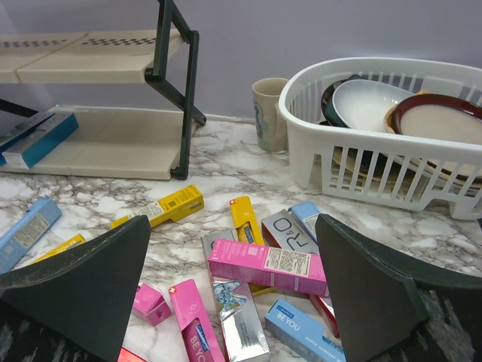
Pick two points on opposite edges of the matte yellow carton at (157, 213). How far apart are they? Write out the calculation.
True span ~ 3.9 cm
Endpoints: (153, 203), (162, 223)
Apparent span = sqrt((162 - 153)**2 + (223 - 203)**2) = 22 px
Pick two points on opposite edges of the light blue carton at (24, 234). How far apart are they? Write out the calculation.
True span ~ 4.3 cm
Endpoints: (14, 225), (33, 243)
Apparent span = sqrt((33 - 14)**2 + (243 - 225)**2) = 26 px
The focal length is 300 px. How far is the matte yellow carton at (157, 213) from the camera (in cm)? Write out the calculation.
Depth = focal length * true span / apparent span = 300 * 3.9 / 22 = 53.2 cm
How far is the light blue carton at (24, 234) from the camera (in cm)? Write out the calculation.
Depth = focal length * true span / apparent span = 300 * 4.3 / 26 = 49.6 cm
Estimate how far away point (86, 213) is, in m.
0.562
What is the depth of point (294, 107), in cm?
58.8
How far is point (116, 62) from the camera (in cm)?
50.8
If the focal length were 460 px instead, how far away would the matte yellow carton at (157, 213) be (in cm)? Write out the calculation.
Depth = focal length * true span / apparent span = 460 * 3.9 / 22 = 81.5 cm
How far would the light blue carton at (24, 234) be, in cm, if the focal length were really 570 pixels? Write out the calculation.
Depth = focal length * true span / apparent span = 570 * 4.3 / 26 = 94.3 cm
